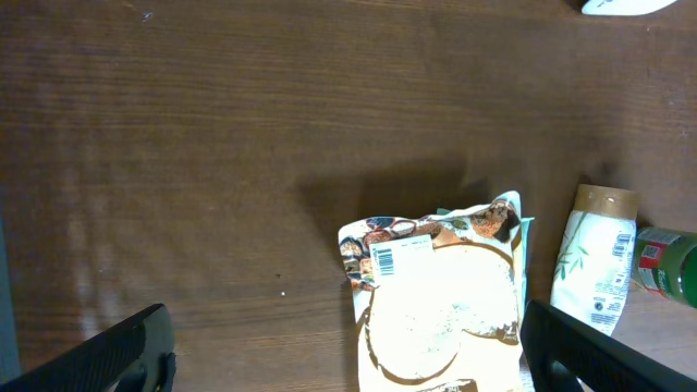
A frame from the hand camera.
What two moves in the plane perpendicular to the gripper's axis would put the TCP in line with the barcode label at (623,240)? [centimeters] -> right 24 / down 10
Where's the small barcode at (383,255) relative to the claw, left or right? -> right
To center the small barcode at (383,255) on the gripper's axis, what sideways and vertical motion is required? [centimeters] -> right 3 / down 9
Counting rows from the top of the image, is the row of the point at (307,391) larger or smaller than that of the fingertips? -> larger
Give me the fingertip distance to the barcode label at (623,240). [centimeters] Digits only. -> 32
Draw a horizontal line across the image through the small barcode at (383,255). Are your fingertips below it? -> yes
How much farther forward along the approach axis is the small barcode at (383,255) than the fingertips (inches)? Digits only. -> 6
